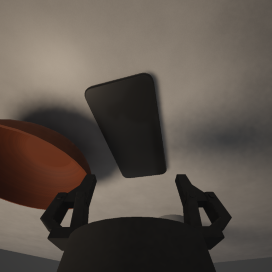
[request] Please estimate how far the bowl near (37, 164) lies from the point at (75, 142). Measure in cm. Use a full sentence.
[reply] Measured in 3D, the distance from the bowl near (37, 164) to the point at (75, 142) is 8.8 cm.
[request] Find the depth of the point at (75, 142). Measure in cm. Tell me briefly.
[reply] The depth at the point at (75, 142) is 18.3 cm.
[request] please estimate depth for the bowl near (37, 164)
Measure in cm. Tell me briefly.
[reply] The bowl near (37, 164) is at a depth of 20.7 cm.
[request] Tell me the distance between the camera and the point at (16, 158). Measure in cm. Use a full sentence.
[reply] The distance between the lens and the point at (16, 158) is 19.2 cm.
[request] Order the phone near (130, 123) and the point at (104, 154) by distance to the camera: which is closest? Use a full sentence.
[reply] In the comparison between the phone near (130, 123) and the point at (104, 154), the closer to the camera is the phone near (130, 123).
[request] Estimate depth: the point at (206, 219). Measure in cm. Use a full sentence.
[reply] The distance from the camera to the point at (206, 219) is 32.1 cm.
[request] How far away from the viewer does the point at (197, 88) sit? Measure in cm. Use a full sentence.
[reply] The distance from the camera to the point at (197, 88) is 13.2 cm.
